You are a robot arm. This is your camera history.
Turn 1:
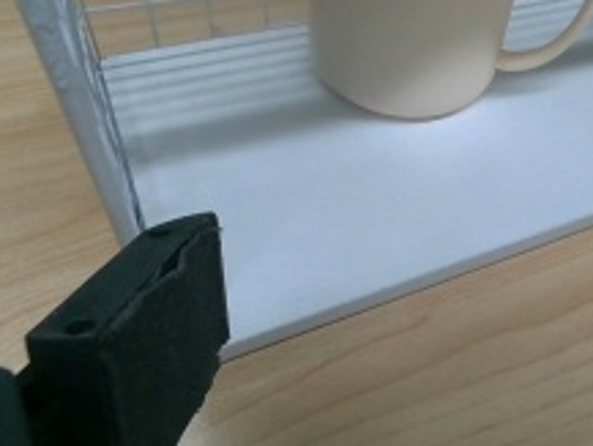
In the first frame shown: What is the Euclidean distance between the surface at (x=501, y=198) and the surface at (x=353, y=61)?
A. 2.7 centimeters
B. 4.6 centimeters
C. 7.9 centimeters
C
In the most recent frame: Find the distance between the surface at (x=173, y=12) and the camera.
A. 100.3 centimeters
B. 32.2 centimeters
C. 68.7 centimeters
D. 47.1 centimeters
B
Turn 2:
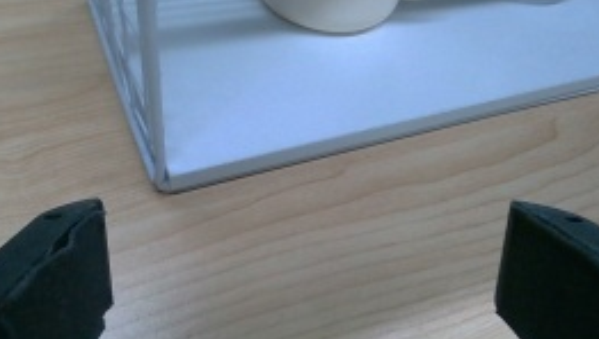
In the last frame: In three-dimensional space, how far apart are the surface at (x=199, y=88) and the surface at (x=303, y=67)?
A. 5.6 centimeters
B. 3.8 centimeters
A
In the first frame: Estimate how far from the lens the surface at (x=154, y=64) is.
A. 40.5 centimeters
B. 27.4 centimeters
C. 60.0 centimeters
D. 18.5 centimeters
B
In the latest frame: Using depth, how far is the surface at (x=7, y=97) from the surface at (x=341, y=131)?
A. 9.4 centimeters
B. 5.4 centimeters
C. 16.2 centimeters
C
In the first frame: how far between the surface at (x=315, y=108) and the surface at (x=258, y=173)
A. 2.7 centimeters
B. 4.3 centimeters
B
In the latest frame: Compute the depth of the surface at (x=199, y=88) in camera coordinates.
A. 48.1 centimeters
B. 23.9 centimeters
B
